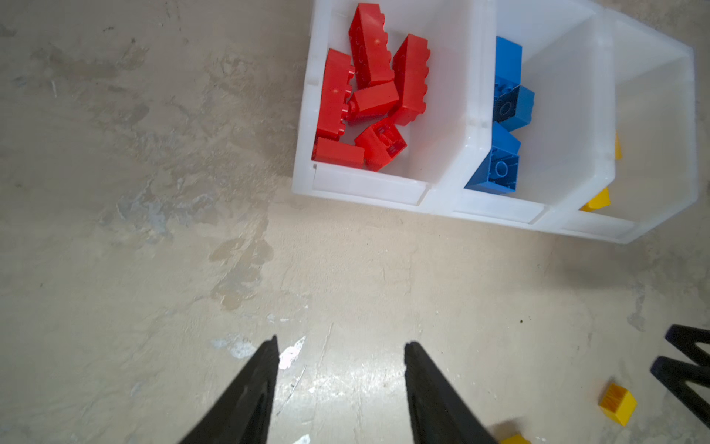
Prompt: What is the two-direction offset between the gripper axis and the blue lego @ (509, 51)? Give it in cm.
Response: The gripper should go 16.3 centimetres to the right and 11.2 centimetres up.

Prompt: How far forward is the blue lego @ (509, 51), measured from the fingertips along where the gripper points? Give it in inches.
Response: Approx. 8.6 inches.

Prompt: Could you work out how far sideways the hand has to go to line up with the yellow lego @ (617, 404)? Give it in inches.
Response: Should be 11.8 inches to the right.

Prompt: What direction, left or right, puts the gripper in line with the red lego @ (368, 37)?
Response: Right, that's it.

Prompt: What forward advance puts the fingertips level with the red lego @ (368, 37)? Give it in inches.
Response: Roughly 7.2 inches.

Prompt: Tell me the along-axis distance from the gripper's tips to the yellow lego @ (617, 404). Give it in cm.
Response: 9.1 centimetres or so.

